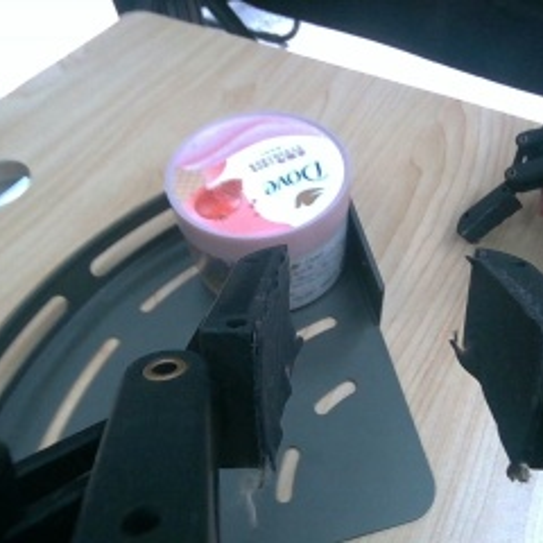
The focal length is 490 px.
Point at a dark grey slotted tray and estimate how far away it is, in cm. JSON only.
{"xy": [363, 487], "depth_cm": 23.0}
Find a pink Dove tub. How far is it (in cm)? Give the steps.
Position in the image: (256, 179)
Endpoints: (175, 211), (347, 211)
Apparent span = 347 - 175 = 172 px
Real span: about 8.5 cm
Depth = focal length * real span / apparent span = 490 * 8.5 / 172 = 24.2 cm
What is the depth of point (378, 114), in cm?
40.0
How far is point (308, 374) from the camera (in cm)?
26.4
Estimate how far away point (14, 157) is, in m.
0.37
